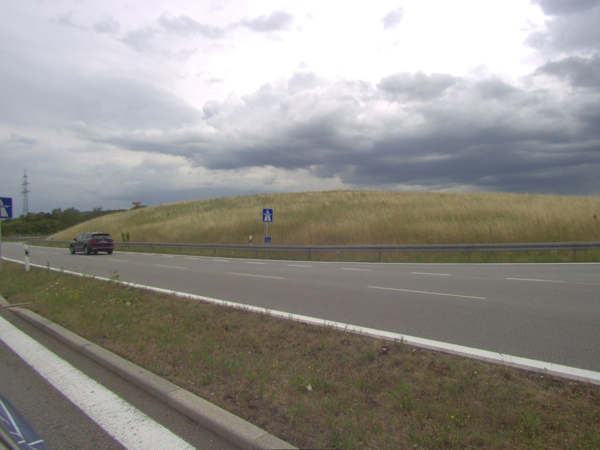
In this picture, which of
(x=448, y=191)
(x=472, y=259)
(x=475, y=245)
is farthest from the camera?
(x=448, y=191)

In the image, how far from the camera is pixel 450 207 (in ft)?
109

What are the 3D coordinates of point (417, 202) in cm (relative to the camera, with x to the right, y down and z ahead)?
(1153, -210, 3646)

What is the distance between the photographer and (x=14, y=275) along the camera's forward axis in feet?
45.3

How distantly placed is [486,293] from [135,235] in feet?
133

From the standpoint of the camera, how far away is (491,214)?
26563 mm

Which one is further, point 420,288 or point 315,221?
point 315,221

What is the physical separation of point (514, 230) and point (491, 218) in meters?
5.54

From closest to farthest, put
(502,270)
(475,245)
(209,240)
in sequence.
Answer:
1. (502,270)
2. (475,245)
3. (209,240)

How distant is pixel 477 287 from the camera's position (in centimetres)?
917

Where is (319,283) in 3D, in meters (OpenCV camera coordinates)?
(0.55, 1.59, 10.44)

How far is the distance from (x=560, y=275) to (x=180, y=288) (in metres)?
10.7

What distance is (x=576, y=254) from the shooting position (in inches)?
601

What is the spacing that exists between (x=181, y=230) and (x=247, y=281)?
2973cm

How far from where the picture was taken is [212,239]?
108 ft

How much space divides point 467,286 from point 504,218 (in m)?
17.7

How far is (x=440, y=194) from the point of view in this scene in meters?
43.5

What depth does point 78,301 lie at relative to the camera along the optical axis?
7.97m

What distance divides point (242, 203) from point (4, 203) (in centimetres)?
3794

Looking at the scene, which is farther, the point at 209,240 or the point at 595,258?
the point at 209,240

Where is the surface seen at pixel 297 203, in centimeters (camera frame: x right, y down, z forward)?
(-34, -248, 4439)

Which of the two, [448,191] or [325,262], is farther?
[448,191]

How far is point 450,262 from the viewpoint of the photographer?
1617 centimetres
